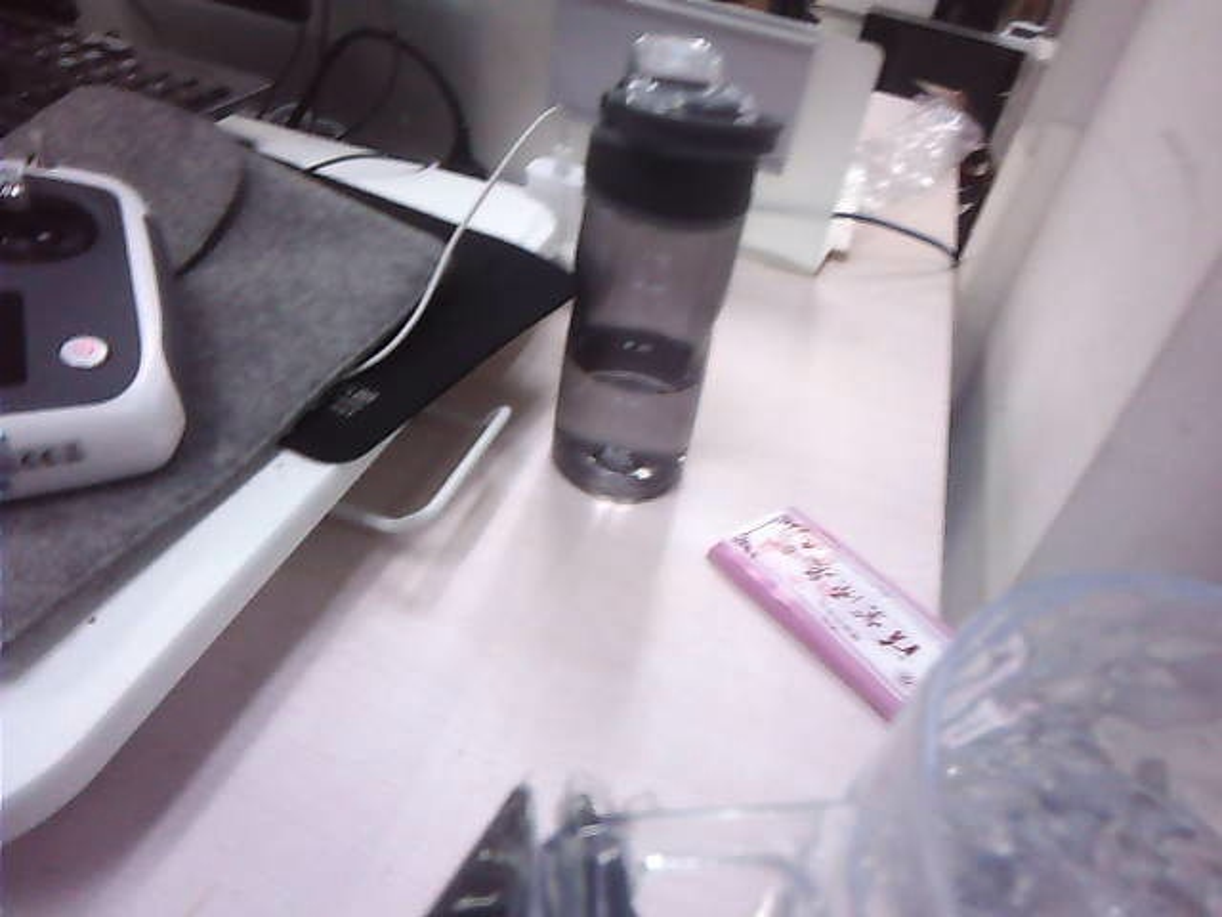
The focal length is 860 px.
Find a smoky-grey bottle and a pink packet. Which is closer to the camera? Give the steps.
Smoky-grey bottle: pixel (680, 138), depth ≈ 32.5 cm
Pink packet: pixel (871, 635), depth ≈ 37.8 cm
Comparison: 32.5 < 37.8
Answer: smoky-grey bottle
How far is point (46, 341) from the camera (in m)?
0.282
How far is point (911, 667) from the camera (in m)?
0.368
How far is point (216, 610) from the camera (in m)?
0.282
